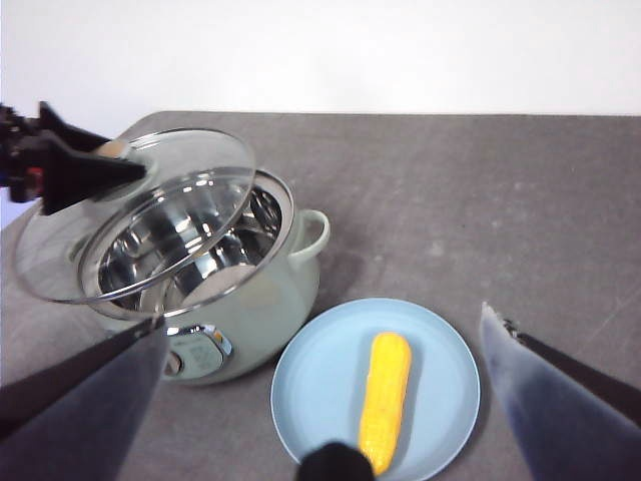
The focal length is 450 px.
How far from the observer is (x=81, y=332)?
59.2cm

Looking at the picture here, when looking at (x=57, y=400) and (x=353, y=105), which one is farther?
(x=353, y=105)

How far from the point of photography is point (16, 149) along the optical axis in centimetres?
36.8

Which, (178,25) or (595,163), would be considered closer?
(595,163)

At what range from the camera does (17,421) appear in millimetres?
73

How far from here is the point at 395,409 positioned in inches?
15.77

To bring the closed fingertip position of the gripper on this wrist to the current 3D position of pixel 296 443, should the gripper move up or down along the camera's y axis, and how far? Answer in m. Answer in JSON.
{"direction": "down", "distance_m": 0.163}

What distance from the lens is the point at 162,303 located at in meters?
0.53

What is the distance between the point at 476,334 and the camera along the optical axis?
1.558 ft

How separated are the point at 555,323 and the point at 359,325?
0.662ft

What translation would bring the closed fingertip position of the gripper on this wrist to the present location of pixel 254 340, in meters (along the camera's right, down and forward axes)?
(-0.073, 0.074, 0.314)

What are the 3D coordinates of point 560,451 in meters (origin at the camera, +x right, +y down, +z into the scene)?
(0.050, 0.045, 0.097)

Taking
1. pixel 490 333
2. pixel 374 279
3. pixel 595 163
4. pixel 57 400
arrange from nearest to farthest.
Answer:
pixel 57 400
pixel 490 333
pixel 374 279
pixel 595 163

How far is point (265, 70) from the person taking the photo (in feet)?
2.89

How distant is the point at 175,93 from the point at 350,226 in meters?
0.61

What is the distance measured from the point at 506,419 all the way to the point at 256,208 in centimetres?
34.9

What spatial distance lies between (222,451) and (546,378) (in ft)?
1.34

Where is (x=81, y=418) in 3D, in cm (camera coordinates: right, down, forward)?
(-4.8, 3.5, 8.9)

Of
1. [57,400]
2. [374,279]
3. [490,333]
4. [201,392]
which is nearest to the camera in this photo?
[57,400]

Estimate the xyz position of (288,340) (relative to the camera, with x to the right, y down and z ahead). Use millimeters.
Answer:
(-43, 109, 486)

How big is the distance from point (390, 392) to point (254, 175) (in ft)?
0.91

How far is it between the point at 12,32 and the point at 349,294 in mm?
1045

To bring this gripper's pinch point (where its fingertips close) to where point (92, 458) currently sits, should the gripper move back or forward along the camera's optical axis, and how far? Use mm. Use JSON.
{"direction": "back", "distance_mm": 41}

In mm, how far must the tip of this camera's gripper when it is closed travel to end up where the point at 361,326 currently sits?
376

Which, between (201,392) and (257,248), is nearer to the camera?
(201,392)

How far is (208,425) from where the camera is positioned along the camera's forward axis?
46.1 centimetres

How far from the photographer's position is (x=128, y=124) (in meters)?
1.13
